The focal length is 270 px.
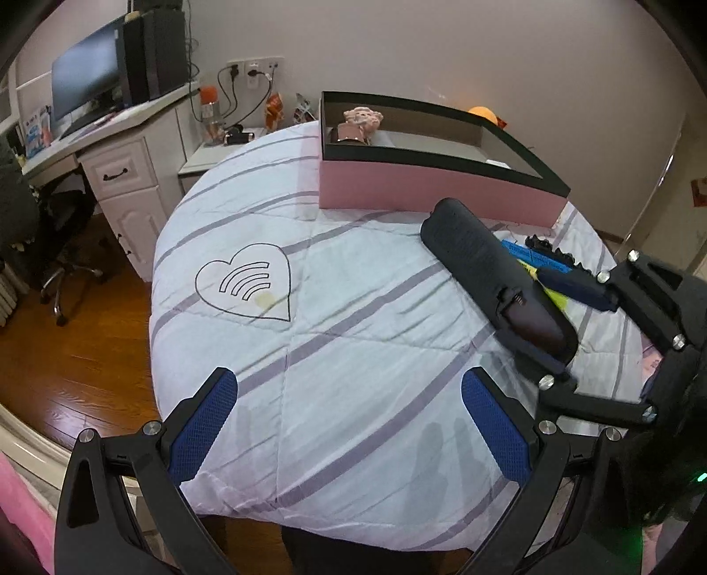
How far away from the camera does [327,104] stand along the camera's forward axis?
33.5 cm

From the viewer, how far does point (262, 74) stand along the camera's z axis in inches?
32.64

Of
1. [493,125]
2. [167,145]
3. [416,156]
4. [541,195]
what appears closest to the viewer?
[416,156]

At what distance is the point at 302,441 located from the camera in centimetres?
11.2

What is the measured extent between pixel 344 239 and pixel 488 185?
149 millimetres

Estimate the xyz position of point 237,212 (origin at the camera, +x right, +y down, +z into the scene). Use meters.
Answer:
(-0.092, -0.066, 0.209)

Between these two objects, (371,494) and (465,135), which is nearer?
(371,494)

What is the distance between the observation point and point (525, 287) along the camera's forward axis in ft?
0.450

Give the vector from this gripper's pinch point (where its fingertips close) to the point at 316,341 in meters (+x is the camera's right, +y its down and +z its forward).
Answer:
(-0.016, -0.007, 0.015)

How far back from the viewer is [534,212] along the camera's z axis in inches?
9.61

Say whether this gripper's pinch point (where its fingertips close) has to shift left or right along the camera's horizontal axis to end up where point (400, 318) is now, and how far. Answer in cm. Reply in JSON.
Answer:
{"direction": "right", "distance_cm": 3.2}

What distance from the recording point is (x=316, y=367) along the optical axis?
0.137 m

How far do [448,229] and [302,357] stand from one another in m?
0.133

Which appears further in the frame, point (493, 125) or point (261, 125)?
point (261, 125)

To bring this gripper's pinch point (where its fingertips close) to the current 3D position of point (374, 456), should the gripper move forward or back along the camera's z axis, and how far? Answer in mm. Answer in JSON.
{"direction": "back", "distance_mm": 21}

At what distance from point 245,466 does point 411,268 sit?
0.160 meters

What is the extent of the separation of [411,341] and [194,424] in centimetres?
11.9

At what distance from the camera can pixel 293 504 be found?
0.095 meters

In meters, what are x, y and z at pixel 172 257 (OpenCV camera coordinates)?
(-0.131, -0.025, 0.174)

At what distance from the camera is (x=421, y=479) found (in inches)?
4.05

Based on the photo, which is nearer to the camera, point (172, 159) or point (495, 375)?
point (495, 375)

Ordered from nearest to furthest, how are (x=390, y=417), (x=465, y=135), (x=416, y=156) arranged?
(x=390, y=417)
(x=416, y=156)
(x=465, y=135)

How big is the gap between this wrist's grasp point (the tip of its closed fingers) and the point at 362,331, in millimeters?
26

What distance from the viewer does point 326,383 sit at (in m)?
0.131

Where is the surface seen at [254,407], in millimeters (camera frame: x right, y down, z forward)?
(-45, 57, 120)

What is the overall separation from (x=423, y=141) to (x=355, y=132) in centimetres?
17.6

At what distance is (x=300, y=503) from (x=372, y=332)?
10.0cm
